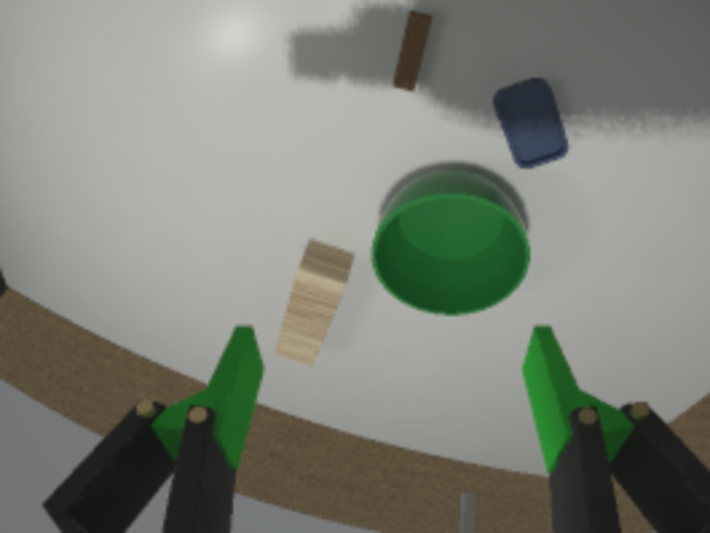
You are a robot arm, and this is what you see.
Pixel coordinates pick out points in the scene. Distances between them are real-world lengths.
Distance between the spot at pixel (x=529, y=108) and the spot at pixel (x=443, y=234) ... 16.2 cm
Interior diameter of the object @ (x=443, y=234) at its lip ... 13.8 cm
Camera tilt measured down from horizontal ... 47 deg
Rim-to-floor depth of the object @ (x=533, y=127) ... 0.8 cm
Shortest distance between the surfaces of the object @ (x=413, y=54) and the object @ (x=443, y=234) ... 7.7 cm
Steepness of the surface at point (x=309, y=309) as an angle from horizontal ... 0 deg
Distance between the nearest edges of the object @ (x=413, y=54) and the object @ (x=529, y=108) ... 6.9 cm
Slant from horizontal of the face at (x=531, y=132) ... 0 deg
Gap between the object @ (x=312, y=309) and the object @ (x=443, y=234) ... 4.6 cm
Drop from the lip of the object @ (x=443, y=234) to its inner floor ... 6.6 cm
